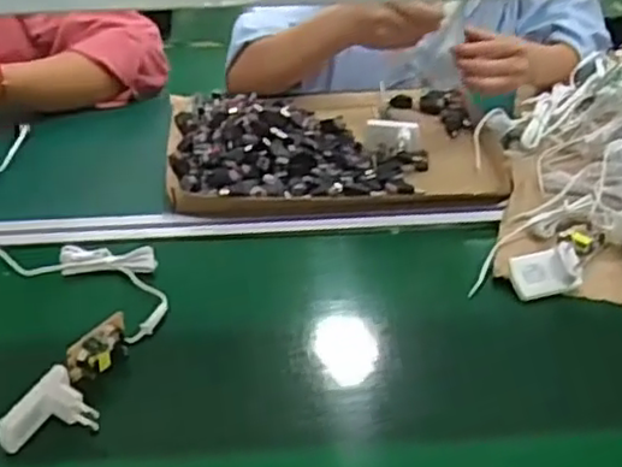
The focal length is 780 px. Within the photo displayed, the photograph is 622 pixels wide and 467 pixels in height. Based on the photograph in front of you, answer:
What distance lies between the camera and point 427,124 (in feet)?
3.17

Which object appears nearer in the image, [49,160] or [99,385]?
[99,385]

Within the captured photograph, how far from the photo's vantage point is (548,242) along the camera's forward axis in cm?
75.0

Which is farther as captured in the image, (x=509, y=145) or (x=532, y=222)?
(x=509, y=145)

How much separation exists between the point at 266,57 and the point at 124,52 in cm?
18.5

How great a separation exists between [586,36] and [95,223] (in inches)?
27.26

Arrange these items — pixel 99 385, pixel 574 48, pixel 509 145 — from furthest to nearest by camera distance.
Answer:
pixel 574 48, pixel 509 145, pixel 99 385

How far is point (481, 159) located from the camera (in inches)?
34.46

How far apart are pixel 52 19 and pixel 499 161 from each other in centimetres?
62.6

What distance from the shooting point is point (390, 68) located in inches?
44.33

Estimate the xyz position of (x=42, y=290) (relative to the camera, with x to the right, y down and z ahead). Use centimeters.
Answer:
(-23.7, 5.0, 68.8)

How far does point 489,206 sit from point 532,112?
0.18 m

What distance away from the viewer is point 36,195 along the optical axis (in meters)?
0.99

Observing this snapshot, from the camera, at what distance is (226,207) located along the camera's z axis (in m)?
0.78

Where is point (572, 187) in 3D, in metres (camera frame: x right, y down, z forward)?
(0.269, -0.048, 0.803)

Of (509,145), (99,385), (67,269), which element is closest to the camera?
(99,385)

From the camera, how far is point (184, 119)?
92.2 cm

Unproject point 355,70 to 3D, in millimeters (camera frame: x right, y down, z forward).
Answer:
(65, -238, 1139)

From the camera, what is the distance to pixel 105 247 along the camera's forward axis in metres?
0.71

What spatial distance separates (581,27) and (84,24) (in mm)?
667

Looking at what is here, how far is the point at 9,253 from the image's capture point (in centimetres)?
72.5

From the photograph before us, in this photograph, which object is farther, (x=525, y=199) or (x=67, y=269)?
(x=525, y=199)

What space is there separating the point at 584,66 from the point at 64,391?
798 mm
